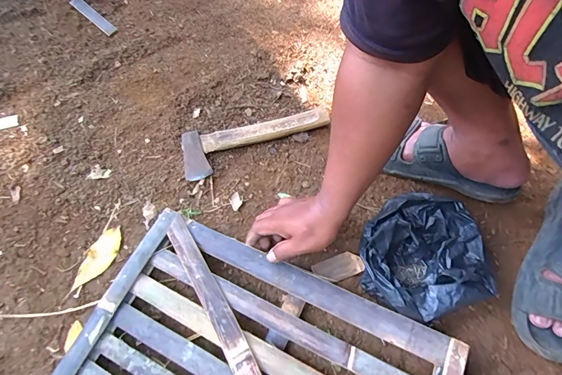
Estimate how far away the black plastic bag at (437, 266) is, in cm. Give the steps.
Edge pixels: (360, 282), (496, 282)
Physical span ≈ 20.1 cm
Span in pixels = 496 - 360 = 136 px
Focal length ≈ 350 px
Distance = focal length * physical span / span in pixels = 350 * 20.1 / 136 = 51.7 cm
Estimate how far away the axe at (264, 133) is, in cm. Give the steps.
Edge pixels: (181, 149), (329, 122)
Physical span ≈ 27.7 cm
Span in pixels = sqrt((329 - 181)^2 + (149 - 122)^2) = 150 px
Distance = focal length * physical span / span in pixels = 350 * 27.7 / 150 = 64.6 cm
